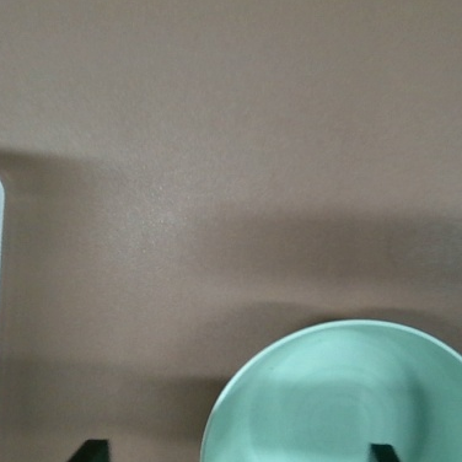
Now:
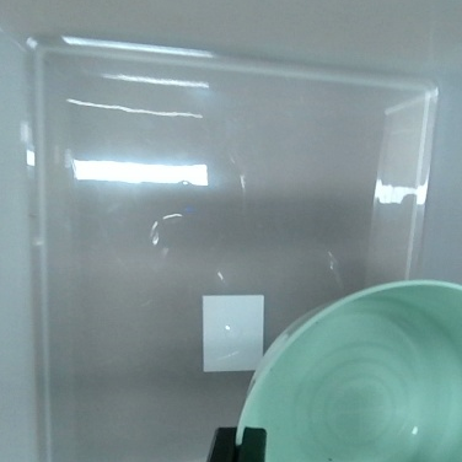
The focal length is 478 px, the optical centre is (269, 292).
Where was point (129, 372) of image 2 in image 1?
out of view
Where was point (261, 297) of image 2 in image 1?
out of view
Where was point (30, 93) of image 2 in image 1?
out of view
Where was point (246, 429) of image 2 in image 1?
on the gripper
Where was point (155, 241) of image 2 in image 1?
out of view
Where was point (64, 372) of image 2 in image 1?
out of view
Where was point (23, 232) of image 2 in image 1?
out of view
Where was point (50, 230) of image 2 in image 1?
out of view
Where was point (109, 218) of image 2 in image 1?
out of view
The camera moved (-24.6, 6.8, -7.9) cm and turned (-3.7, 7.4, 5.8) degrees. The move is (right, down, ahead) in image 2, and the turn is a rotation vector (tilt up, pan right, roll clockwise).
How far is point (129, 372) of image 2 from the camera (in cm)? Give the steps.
In image 1: out of view, so can't triangulate
Depth ≈ 27.3 cm
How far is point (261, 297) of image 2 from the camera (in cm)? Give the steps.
In image 1: out of view, so can't triangulate
Depth ≈ 27.5 cm
